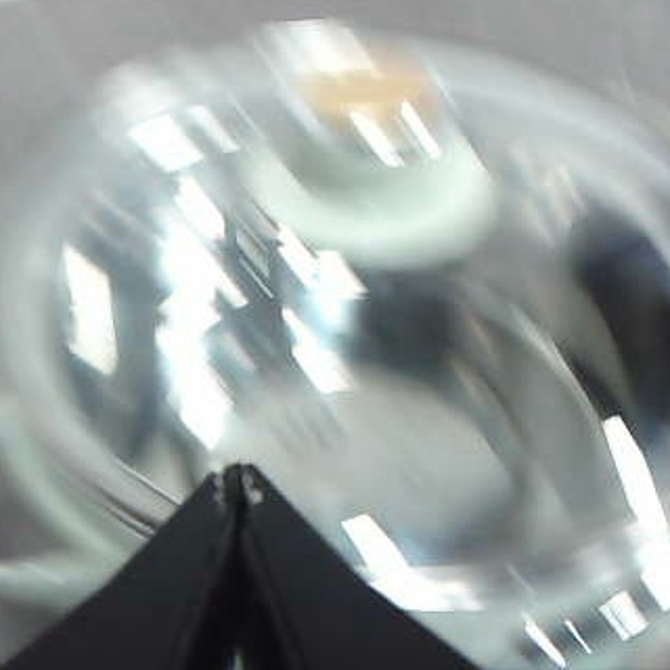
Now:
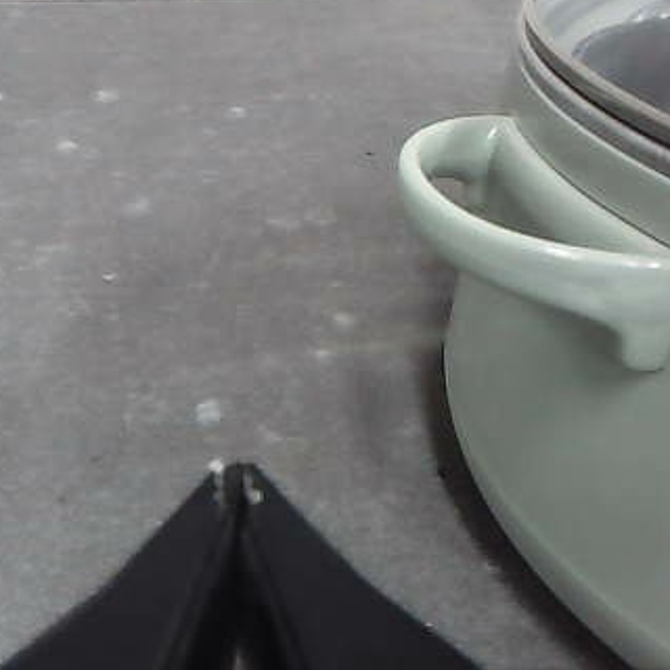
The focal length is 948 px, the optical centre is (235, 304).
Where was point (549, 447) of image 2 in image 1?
hidden
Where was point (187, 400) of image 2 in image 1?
out of view
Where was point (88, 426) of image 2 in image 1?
out of view
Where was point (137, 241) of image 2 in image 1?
out of view
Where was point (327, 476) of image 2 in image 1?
out of view
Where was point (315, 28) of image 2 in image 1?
out of view
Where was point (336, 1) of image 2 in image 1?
out of view
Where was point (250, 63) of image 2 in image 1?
out of view
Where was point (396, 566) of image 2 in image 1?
out of view
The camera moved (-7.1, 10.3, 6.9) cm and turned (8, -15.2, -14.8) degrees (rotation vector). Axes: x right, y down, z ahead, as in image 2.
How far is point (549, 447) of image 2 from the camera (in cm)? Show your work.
Match in image 1: hidden, so can't triangulate
Estimated depth: about 21.8 cm
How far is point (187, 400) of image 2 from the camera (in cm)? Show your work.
Match in image 1: out of view, so can't triangulate
Estimated depth: about 32.9 cm
